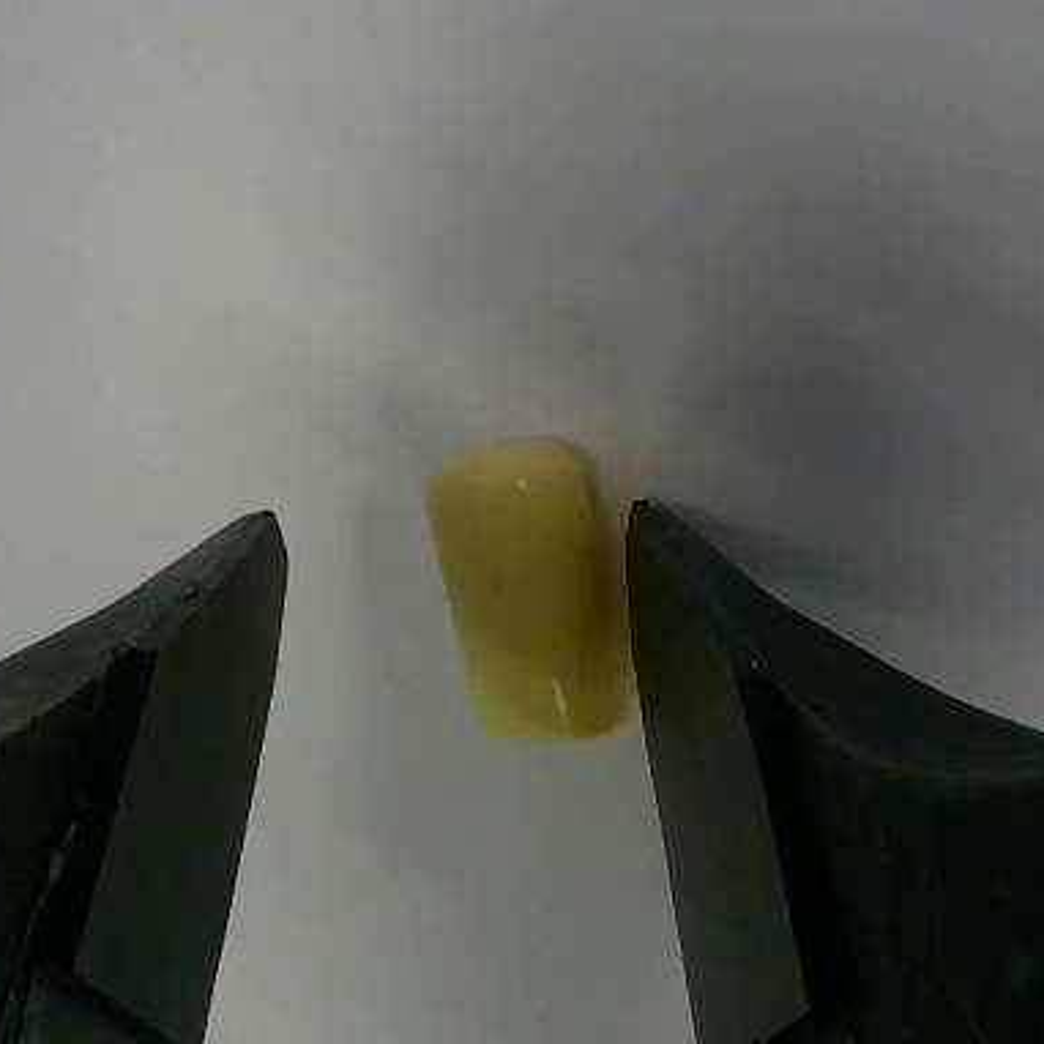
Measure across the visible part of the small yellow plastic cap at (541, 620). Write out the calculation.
Actual size ≈ 4.2 cm
Endpoints: (499, 441), (569, 739)
Size in the image = √((569 − 499)² + (739 − 441)²) = 306 px
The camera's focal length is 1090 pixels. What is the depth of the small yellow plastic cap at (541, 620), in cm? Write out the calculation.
Depth = focal length × actual size ÷ size in the image = 1090 × 4.2 ÷ 306 = 15.0 cm
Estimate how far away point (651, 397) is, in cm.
14.7
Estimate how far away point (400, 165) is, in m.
0.161
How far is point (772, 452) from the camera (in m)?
0.140
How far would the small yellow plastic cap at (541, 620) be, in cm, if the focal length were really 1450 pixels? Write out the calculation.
Depth = focal length × actual size ÷ size in the image = 1450 × 4.2 ÷ 306 = 19.9 cm
